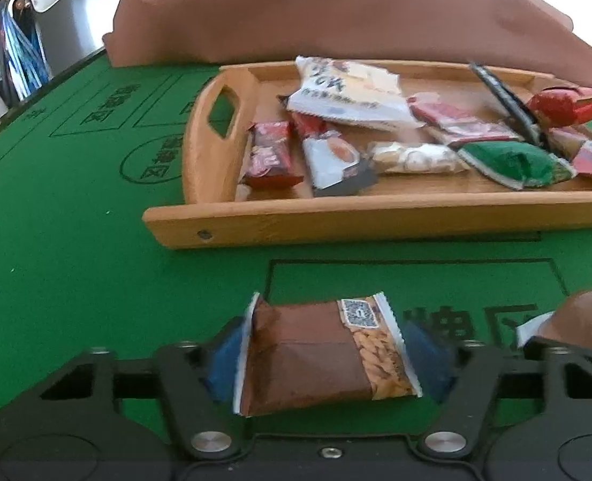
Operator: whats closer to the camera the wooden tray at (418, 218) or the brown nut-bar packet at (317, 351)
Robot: the brown nut-bar packet
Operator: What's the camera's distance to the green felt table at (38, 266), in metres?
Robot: 0.231 m
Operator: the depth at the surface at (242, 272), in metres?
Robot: 0.214 m
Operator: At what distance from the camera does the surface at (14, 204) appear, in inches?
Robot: 11.4 in
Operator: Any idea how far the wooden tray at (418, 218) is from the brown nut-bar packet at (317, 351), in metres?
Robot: 0.104 m
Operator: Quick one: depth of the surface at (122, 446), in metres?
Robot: 0.059 m
